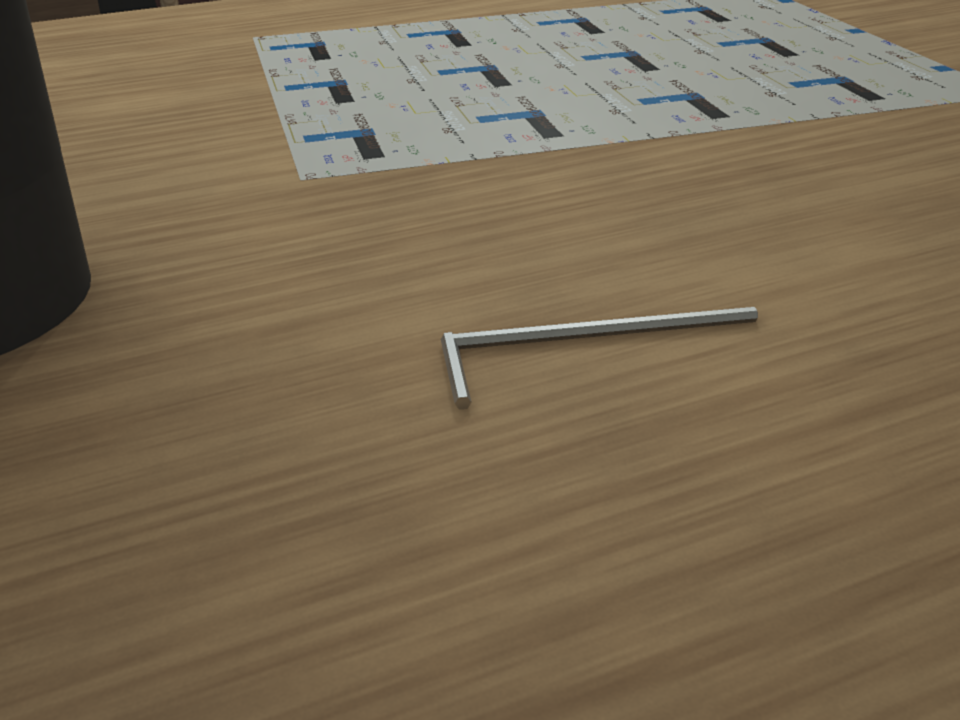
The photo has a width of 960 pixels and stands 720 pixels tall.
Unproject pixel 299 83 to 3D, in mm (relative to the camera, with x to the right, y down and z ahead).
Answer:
(-82, -125, 482)

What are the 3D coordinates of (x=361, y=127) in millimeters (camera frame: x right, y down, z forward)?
(-48, -94, 428)

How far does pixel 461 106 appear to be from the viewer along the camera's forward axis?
1.470 feet

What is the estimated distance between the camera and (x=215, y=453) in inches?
9.44

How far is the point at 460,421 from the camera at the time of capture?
24.8 cm

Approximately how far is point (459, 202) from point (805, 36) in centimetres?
26.3

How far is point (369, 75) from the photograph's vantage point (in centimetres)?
49.0

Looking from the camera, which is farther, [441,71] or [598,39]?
[598,39]

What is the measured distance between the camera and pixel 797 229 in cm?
33.5

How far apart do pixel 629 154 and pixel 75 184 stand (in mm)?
202

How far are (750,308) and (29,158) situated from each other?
192 millimetres

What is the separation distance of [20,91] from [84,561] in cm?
12.8

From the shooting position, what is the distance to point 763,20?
559 millimetres

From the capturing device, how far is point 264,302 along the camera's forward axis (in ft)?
0.989

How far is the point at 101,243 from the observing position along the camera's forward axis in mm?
339

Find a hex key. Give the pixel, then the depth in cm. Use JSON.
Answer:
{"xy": [574, 332], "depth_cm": 27.8}

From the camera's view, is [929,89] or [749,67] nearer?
[929,89]
